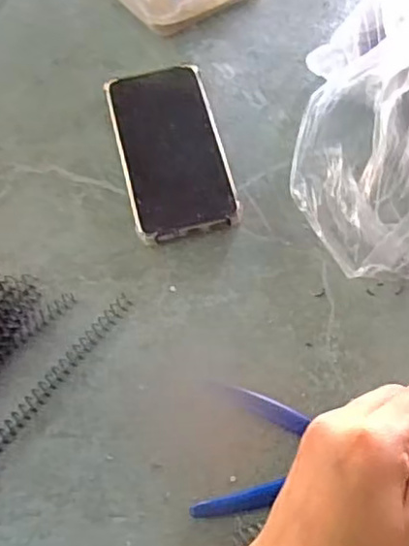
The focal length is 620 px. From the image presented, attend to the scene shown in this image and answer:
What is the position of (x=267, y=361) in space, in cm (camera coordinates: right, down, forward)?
(4.5, 6.2, 43.0)

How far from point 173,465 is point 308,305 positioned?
0.146 meters

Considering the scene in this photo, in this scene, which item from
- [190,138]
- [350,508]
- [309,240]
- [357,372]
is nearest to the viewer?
[350,508]

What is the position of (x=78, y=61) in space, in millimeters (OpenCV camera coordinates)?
(-112, -194, 625)

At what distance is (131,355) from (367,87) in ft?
0.942

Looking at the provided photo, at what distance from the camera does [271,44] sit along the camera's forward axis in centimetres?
60.7

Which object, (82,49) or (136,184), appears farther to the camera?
(82,49)

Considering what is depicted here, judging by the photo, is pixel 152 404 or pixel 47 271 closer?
pixel 152 404

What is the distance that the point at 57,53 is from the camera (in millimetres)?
637

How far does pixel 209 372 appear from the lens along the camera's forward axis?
43.1 centimetres

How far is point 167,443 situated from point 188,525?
0.054m

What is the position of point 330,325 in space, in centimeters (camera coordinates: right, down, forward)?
(9.1, 3.8, 44.0)

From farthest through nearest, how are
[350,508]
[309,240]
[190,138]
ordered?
[190,138] > [309,240] > [350,508]

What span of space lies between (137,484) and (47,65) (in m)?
0.407

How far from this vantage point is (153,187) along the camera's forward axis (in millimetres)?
514

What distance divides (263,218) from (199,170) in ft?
0.221

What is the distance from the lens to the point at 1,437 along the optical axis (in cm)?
42.8

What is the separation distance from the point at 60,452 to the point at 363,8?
16.83 inches

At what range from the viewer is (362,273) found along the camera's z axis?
44.2 centimetres

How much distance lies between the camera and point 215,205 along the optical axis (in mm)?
496

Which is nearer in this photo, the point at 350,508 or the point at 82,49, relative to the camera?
the point at 350,508

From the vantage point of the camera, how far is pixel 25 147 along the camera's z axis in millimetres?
570

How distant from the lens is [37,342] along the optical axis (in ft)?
1.514
